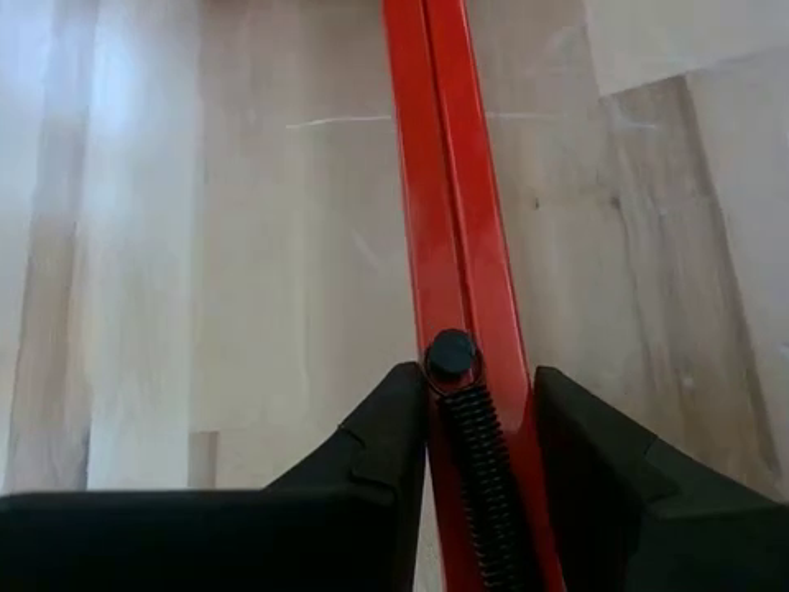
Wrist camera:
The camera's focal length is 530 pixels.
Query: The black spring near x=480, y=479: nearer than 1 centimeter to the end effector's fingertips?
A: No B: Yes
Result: A
